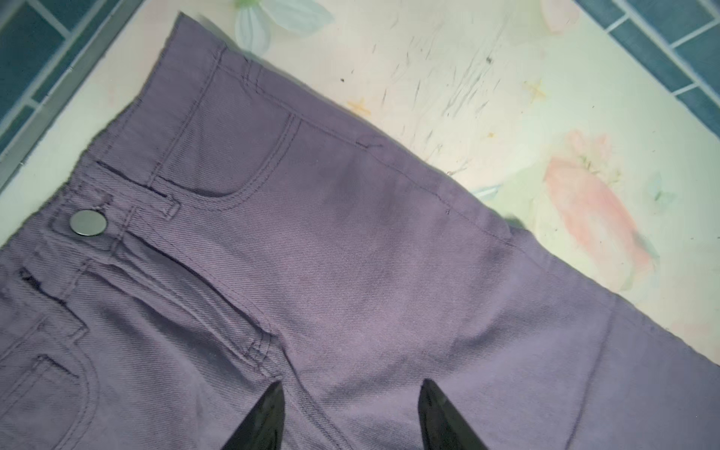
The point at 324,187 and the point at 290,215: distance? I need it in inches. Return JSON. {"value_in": 1.5}
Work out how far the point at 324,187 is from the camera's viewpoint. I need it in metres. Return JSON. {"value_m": 0.219}
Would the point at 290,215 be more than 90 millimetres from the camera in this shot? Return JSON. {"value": true}
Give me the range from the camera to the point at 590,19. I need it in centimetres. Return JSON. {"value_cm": 28.5}
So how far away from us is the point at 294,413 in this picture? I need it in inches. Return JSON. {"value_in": 8.2}
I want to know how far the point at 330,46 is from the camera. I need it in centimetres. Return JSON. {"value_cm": 22.4}
